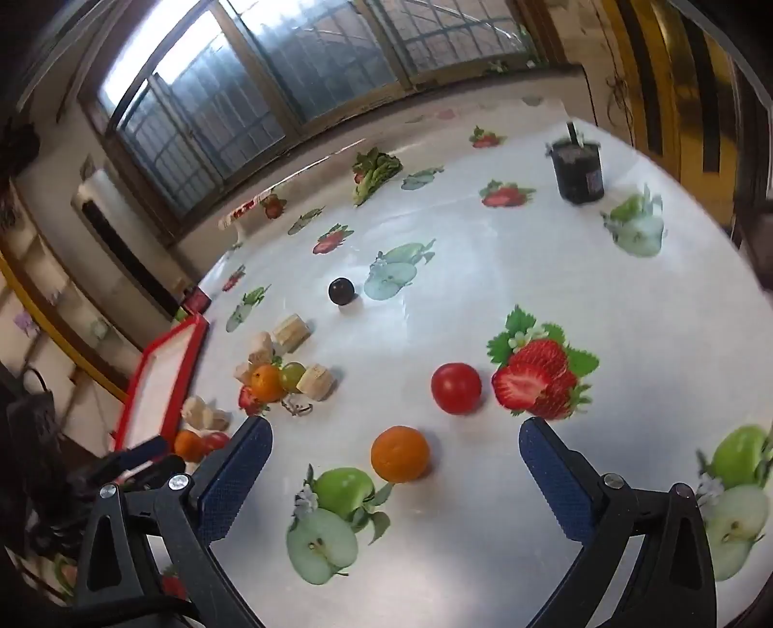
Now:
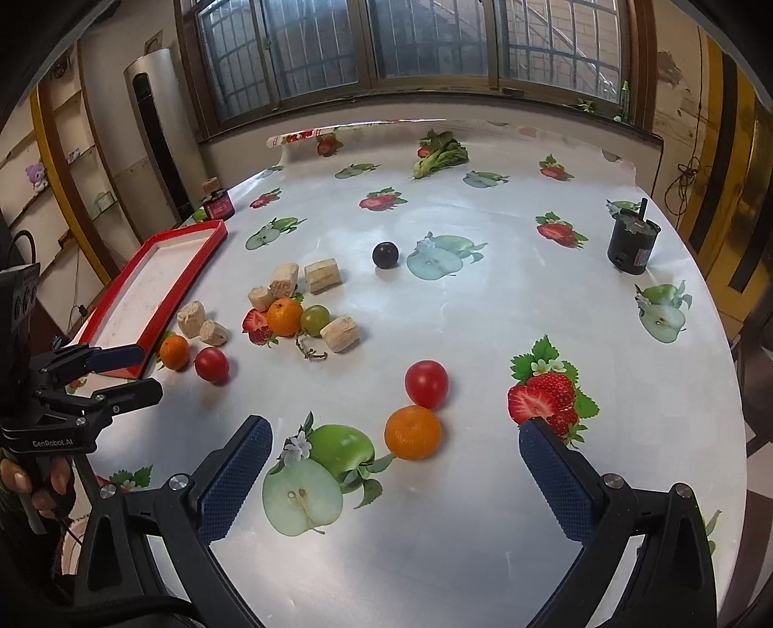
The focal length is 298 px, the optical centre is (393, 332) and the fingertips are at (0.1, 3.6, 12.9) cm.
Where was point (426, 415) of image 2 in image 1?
[406, 432]
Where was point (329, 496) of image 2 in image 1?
[343, 538]
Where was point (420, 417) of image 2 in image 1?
[400, 436]
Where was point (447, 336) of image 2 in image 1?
[416, 347]
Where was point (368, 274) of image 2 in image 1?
[333, 315]
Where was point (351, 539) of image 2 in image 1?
[373, 575]
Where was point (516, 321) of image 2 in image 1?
[484, 304]
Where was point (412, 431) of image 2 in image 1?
[394, 453]
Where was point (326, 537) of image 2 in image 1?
[351, 578]
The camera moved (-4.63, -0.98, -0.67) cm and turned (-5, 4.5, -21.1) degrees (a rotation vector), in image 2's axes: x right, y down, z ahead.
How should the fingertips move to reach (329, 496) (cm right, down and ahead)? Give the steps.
Match in image 1: (343, 538)
Lens distortion: too large to triangulate
Estimated depth: about 16.9 cm
Right of the camera: about -4.2 cm
Down from the camera: about 10.6 cm
From the fingertips = (right, down, depth) - fingertips = (-4.2, 10.6, 16.9) - (0.1, 3.6, 12.9) = (-4.3, 7.0, 4.0) cm
Between the fingers? no
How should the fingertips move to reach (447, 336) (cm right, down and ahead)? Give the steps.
Match in image 1: (416, 347)
Lens distortion: small
Corrected for the turn = (416, 347) rotated by (5, -4.5, 21.1) degrees = (391, 325)
Shift in x = 391 - 447 = -56 px
Pixels from centre = 391 - 393 = -2 px
Depth = (focal length * move right - pixels from centre * move ahead) / shift = (298 * (-4.63) - (-2) * (-0.67)) / (-56) = (-1379.74 - 1.34) / (-56) = -1381.08 / (-56) = 24.7 cm
Right of the camera = (x - centre x) * depth / focal length = (447 - 393) * 24.7 / 298 = 4.5 cm
Down from the camera = (y - centre y) * depth / focal length = (336 - 332) * 24.7 / 298 = 0.3 cm
From the fingertips = (right, down, depth) - fingertips = (4.5, 0.3, 24.7) - (0.1, 3.6, 12.9) = (4.4, -3.3, 11.8) cm
Between the fingers? no
